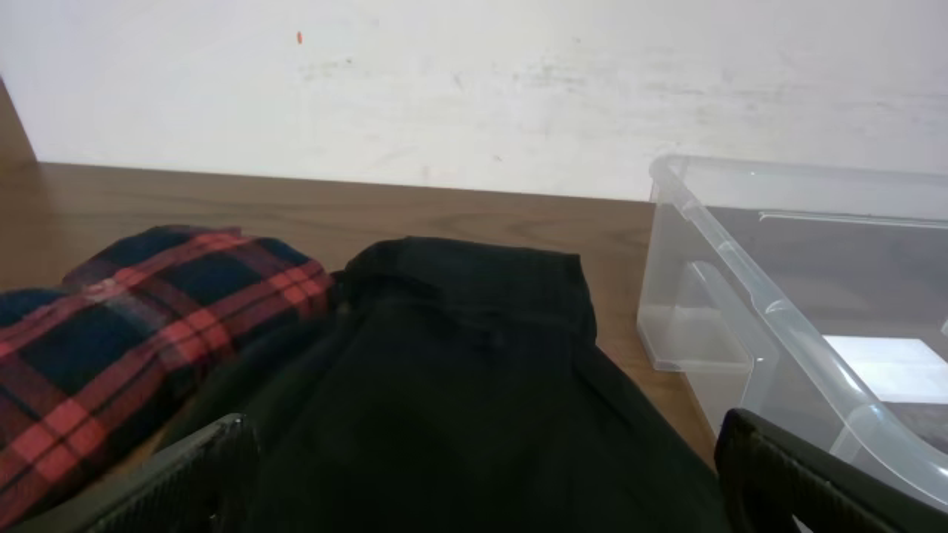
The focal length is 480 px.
How far forward must the end effector still travel before its fingertips draw even with the plaid garment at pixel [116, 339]?
[1] 35 millimetres
[2] 73 millimetres
[3] 17 millimetres
[4] 152 millimetres
4

I need to know whether the dark cloth at pixel [449, 415] is less than 100 millimetres from the hand's fingertips.
[1] No
[2] Yes
1

What left-right shift would put the TCP in line with the container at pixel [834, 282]?
[1] left by 302 millimetres
[2] right by 302 millimetres
2

how far left or right do the fingers have to go to be in line with the plaid garment
[1] right by 203 millimetres
[2] left by 203 millimetres
2

